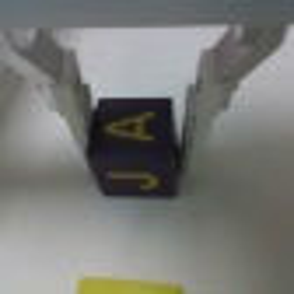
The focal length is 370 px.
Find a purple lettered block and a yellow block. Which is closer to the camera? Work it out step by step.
Purple lettered block: pixel (131, 152), depth ~ 14.6 cm
Yellow block: pixel (85, 285), depth ~ 11.8 cm
Comparison: 11.8 < 14.6
Closer to the camera: yellow block
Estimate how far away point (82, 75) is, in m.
0.24
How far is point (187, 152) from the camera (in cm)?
17.7
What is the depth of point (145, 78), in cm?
22.8
